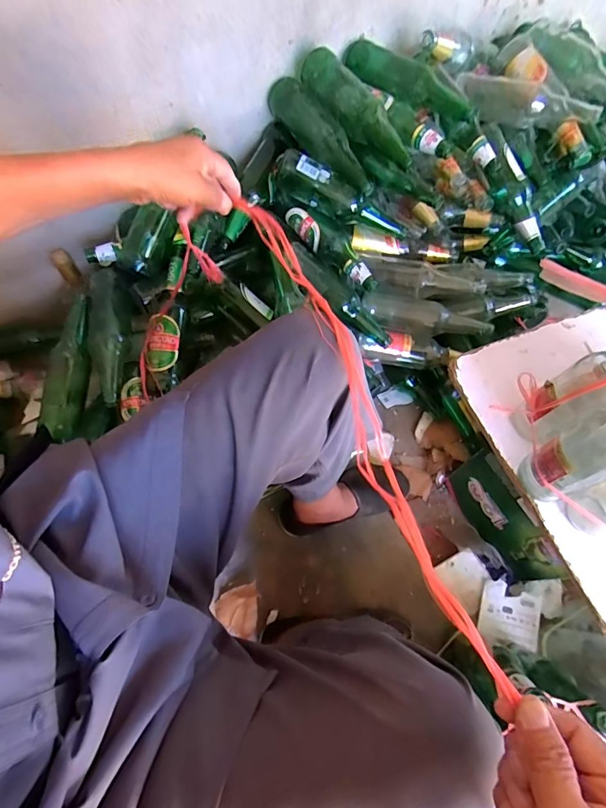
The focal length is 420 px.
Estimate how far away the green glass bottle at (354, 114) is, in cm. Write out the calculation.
Opposite edges: (308, 51), (406, 168)
Physical size ~ 25.1 cm
Size in the image = sqrt((406 - 308)**2 + (168 - 51)**2) = 153 px
Distance = focal length * physical size / size in the image = 420 * 25.1 / 153 = 68.9 cm
